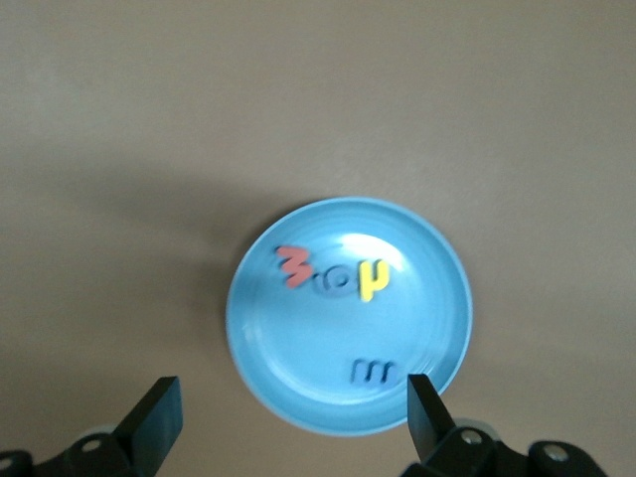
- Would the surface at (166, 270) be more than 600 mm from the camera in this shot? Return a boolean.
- false
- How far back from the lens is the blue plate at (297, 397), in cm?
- 32.3 cm
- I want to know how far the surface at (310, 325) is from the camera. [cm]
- 32.6 cm
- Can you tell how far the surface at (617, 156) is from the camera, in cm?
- 32.1 cm
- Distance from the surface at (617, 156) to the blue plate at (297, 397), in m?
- 0.338 m
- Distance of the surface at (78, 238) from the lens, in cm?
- 31.8 cm
